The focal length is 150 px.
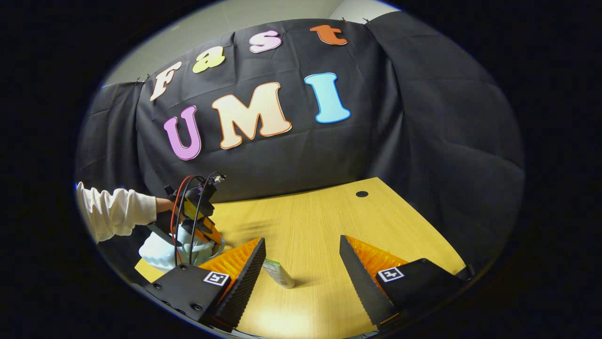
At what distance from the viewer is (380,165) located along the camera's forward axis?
2.444 ft

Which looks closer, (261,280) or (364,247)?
(364,247)

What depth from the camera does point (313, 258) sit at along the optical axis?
360 mm

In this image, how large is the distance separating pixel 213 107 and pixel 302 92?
470 millimetres

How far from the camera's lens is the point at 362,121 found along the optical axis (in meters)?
0.669

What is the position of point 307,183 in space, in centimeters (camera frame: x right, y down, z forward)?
(3.2, 5.3, 77.0)

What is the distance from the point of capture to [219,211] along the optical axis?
727 millimetres

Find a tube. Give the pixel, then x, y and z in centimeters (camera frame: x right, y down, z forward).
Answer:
(278, 273), at (-4.4, 21.6, 22.6)

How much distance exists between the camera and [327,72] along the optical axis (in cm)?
58.8

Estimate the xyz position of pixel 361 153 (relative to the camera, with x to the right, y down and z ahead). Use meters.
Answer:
(0.313, -0.124, 0.723)

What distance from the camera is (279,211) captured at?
25.39 inches

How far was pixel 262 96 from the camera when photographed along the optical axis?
2.055 feet

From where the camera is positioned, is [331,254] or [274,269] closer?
[274,269]

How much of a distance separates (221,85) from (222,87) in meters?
0.019

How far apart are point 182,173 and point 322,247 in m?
0.896

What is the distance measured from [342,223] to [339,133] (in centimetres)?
47.2

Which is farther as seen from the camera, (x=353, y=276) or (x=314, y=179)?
(x=314, y=179)

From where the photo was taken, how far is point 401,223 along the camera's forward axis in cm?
38.2
